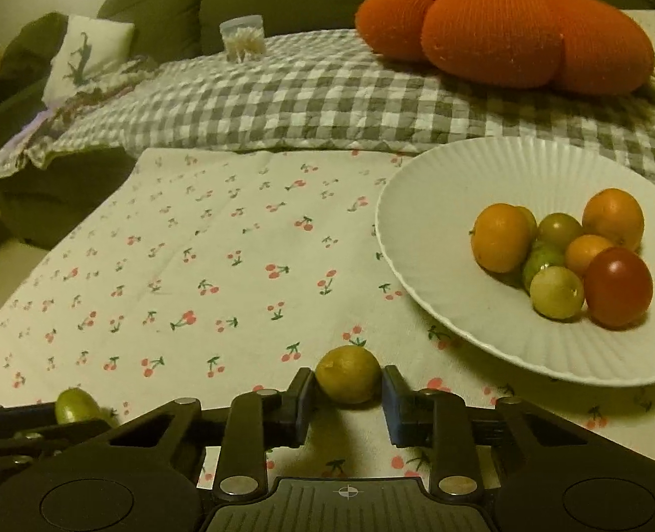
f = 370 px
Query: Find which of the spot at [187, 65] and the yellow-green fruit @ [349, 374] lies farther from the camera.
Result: It's the spot at [187, 65].
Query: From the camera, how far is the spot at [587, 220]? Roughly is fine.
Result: About 18 centimeters.
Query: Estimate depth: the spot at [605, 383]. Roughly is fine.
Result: Roughly 10 centimeters.
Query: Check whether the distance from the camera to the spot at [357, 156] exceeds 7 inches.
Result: yes
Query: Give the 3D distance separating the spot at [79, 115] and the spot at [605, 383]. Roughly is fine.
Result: Just about 93 centimeters.
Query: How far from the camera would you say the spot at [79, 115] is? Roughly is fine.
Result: 65 centimeters or so.
